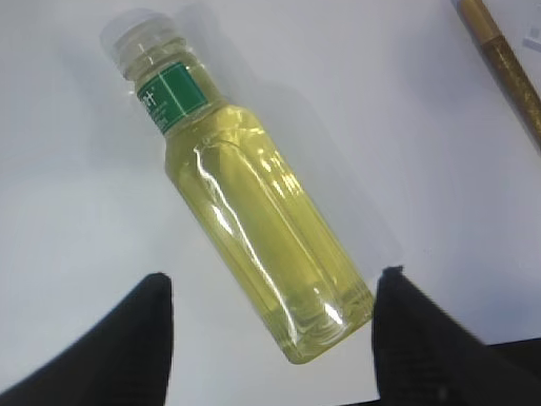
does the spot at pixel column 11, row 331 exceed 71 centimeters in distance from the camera no
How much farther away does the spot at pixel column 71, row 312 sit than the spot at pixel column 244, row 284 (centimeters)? From the camera, the spot at pixel column 71, row 312 is more distant than the spot at pixel column 244, row 284 by 5.1 centimeters.
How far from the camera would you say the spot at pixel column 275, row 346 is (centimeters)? The distance between the lens and the spot at pixel column 275, row 346 is 34.0 centimeters.
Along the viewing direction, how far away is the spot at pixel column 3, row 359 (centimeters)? Measured from the camera, the spot at pixel column 3, row 359 is 33.4 centimeters away.
